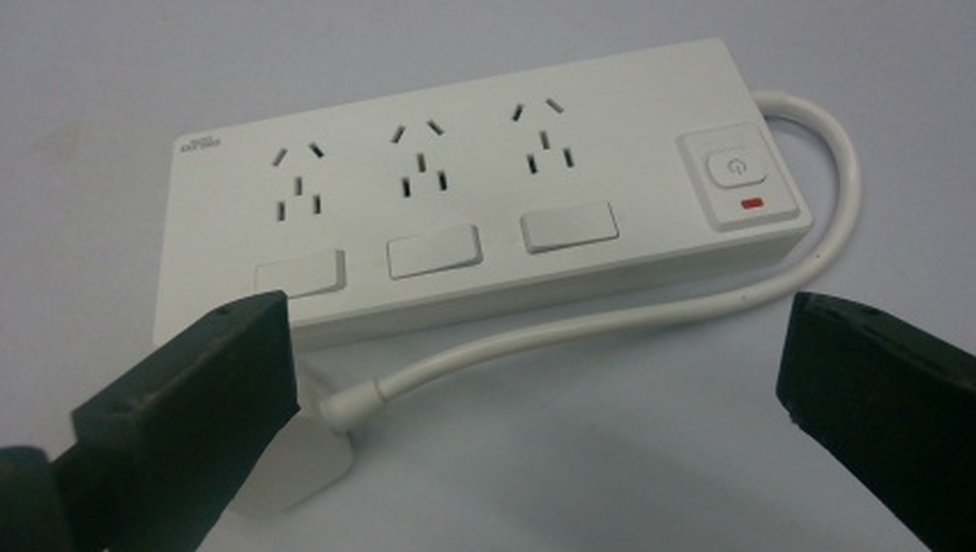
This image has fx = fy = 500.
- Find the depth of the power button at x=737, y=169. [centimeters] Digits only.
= 16.2
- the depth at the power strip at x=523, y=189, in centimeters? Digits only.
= 16.8
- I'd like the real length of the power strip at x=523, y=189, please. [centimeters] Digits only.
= 20.8
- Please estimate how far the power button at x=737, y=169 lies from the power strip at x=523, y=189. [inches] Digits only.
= 2.7
